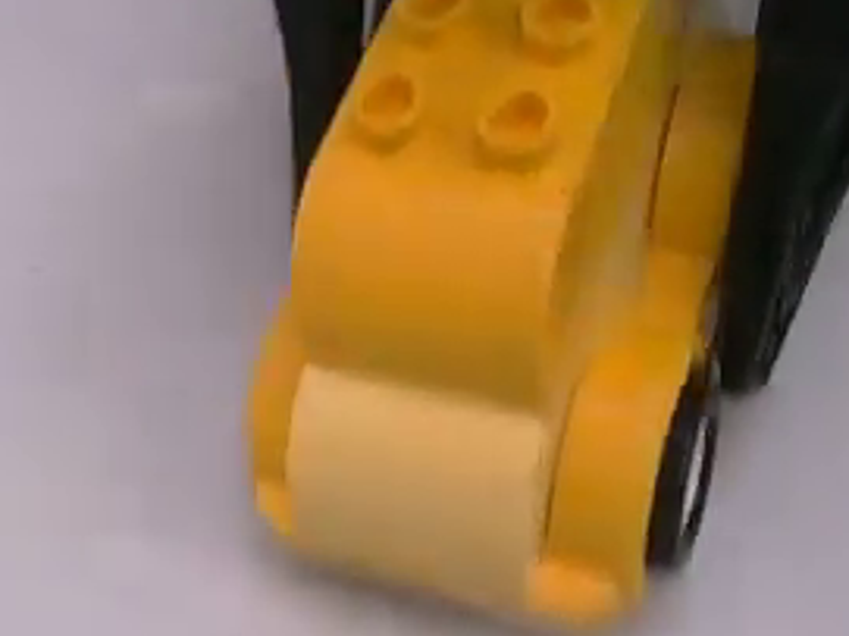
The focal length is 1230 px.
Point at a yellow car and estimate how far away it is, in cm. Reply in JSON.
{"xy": [443, 274], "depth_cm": 13.6}
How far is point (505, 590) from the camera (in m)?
0.148
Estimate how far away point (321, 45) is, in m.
0.171
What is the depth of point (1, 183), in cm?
22.2
